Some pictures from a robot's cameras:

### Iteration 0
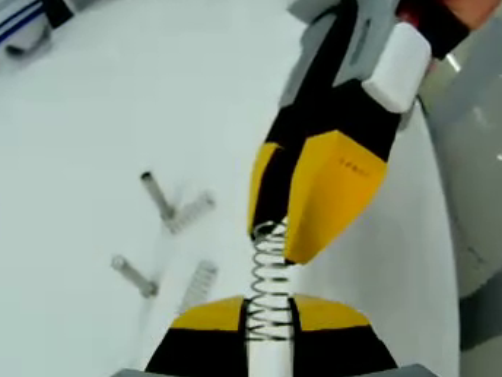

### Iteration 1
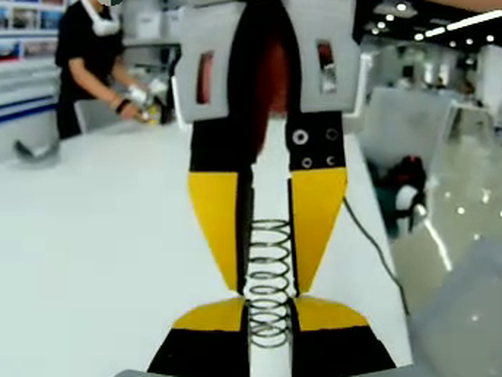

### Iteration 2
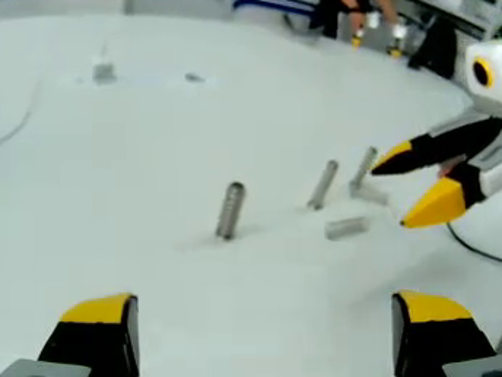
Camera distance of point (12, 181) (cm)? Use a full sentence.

The distance between the camera and point (12, 181) comes out to 24.3 cm.

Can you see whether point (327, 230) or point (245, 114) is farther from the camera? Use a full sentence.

Of the pair point (327, 230) and point (245, 114), the one farther out is point (245, 114).

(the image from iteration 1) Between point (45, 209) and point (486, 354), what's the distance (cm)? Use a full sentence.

The straight-line distance between point (45, 209) and point (486, 354) is 82.3 cm.

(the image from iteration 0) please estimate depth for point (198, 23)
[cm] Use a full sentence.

Seen from the camera, point (198, 23) lies at a depth of 61.6 cm.

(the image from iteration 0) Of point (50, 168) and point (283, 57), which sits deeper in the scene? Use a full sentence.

Out of point (50, 168) and point (283, 57), the one further from the camera is point (283, 57).

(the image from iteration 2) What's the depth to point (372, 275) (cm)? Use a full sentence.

The distance from the camera to point (372, 275) is 27.0 cm.

